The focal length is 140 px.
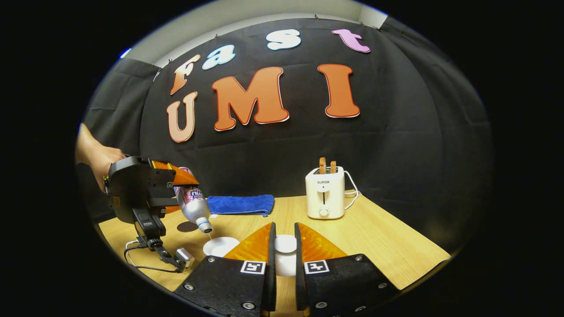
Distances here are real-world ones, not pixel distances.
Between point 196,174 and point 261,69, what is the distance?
0.70 meters

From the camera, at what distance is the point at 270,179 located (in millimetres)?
636

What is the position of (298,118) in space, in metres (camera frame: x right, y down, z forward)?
(0.063, -0.207, 0.554)

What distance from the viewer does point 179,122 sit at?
62.8 cm

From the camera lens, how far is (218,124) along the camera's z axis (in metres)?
0.60

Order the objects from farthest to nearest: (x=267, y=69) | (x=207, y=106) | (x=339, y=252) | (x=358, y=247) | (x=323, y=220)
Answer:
(x=207, y=106) → (x=267, y=69) → (x=323, y=220) → (x=358, y=247) → (x=339, y=252)

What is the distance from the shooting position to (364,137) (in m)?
0.52

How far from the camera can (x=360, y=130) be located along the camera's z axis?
0.52 metres

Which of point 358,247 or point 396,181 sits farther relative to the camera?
point 396,181

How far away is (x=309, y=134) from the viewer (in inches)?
22.30

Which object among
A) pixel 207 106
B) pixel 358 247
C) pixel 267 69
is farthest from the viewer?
pixel 207 106

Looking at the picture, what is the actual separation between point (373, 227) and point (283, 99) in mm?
614

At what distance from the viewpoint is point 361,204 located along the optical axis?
1.431 feet

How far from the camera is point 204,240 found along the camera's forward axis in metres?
0.31

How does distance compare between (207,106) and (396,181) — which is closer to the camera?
(396,181)

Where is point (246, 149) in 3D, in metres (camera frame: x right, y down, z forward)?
(-0.161, -0.067, 0.613)

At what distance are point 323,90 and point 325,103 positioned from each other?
6.7 centimetres

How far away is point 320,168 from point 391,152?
14.84 inches

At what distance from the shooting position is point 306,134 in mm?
568

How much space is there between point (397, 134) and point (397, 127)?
3.7cm

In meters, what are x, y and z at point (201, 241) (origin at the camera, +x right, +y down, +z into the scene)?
(-0.242, 0.269, 0.302)

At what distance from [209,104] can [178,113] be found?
25.8 cm
